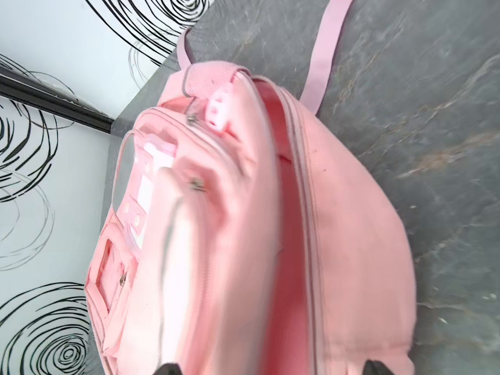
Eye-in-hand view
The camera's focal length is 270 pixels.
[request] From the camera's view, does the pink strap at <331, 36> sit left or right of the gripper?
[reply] right
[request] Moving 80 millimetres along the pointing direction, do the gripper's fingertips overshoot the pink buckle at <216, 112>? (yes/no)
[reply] no
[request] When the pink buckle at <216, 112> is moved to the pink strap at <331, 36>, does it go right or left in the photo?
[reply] right
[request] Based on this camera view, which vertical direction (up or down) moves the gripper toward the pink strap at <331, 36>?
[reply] up
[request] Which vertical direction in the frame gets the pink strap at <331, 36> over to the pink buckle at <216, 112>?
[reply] down
